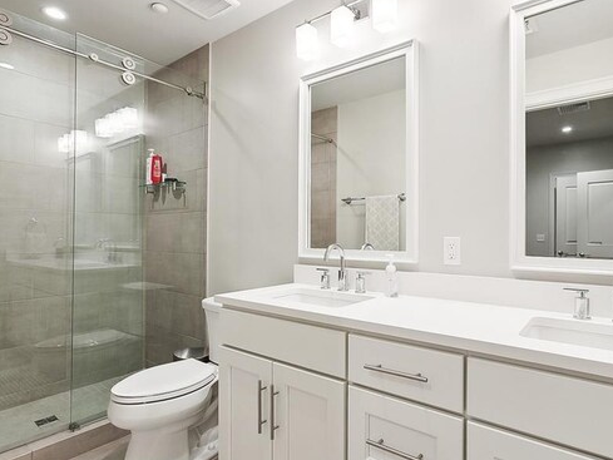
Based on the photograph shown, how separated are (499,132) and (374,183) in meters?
0.58

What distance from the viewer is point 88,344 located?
231cm

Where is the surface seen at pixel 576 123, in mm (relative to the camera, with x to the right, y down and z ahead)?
(938, -371, 1179)

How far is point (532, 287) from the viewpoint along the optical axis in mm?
1214

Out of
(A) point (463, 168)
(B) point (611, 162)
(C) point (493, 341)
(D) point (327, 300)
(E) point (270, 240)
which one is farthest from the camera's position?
(E) point (270, 240)

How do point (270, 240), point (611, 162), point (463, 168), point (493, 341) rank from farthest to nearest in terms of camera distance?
point (270, 240), point (463, 168), point (611, 162), point (493, 341)

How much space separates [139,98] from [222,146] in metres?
0.64

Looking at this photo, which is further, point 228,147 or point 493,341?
point 228,147

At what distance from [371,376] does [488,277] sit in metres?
0.62

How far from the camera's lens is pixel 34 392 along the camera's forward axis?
87.1 inches

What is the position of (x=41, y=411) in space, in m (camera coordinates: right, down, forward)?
(-1.46, 1.01, 2.14)

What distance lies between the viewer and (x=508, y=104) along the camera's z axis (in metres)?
1.30

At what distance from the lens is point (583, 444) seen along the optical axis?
71 centimetres

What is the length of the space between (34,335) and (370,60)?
7.98 feet

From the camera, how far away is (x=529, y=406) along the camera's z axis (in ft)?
2.57

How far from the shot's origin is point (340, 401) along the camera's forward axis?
1.12m

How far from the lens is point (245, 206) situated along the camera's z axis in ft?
7.63

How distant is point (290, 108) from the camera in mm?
2065

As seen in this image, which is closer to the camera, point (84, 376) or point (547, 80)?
point (547, 80)

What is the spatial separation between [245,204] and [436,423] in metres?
1.72

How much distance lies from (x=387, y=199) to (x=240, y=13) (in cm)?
147

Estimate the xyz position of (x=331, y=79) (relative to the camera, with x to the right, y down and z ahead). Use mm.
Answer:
(137, -779, 1879)

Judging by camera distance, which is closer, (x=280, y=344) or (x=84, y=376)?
(x=280, y=344)
